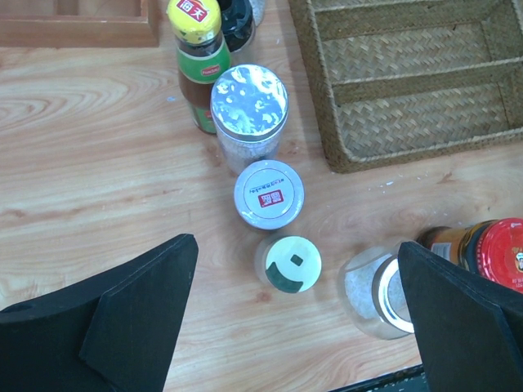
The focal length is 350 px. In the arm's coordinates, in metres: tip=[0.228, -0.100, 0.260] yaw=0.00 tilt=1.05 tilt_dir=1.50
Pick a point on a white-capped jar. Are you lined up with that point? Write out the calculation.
White-capped jar: at (292, 262)
Spot straight below the gripper: (274, 252)
Error right in the image: about 0.015 m
Error up in the image: about -0.008 m
Image right, in the arm's axes = (cos(yaw), sin(yaw)) = (cos(0.00), sin(0.00)) = (1.000, 0.000)
Image up, in the arm's axes = (-sin(yaw), cos(yaw)) = (0.000, 1.000)
Move = error right * image right + error up * image up = 0.015 * (1.000, 0.000) + (-0.008) * (0.000, 1.000) = (0.015, -0.008) m
Goal = tip + move = (0.228, -0.100) + (0.015, -0.008) = (0.243, -0.108) m
Length of the move = sqrt(0.015^2 + (-0.008)^2) = 0.017 m
Lined up (within 0.02 m)? 0.017 < 0.02, so yes
